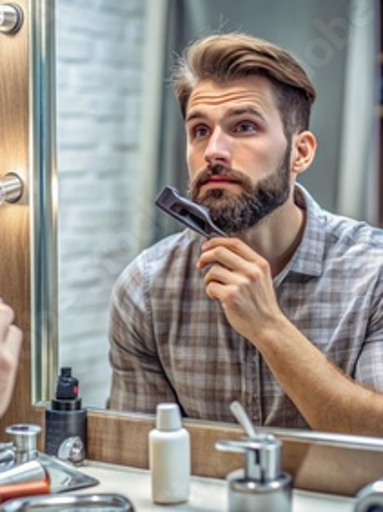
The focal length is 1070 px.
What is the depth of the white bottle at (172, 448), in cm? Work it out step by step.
Edges: (168, 403), (170, 505)
Real size ≈ 10.5 cm
Apparent size = √((170 − 168)² + (505 − 403)²) = 102 px
Distance from the camera = focal length × real size ÷ apparent size = 1070 × 10.5 ÷ 102 = 110.1 cm
